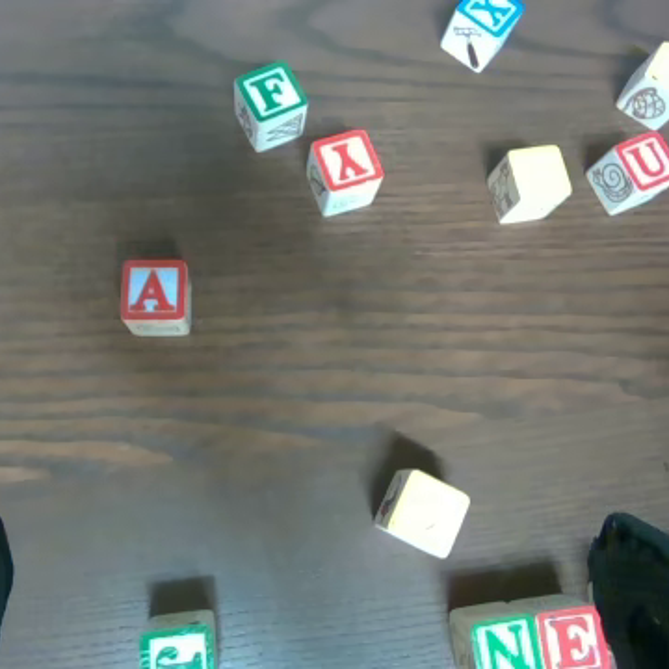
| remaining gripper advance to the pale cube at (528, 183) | 24.9 cm |
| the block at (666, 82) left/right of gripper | right |
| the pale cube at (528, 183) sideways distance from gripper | right 12.3 cm |
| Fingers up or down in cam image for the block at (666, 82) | up |
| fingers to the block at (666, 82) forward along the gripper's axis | 29.9 cm |
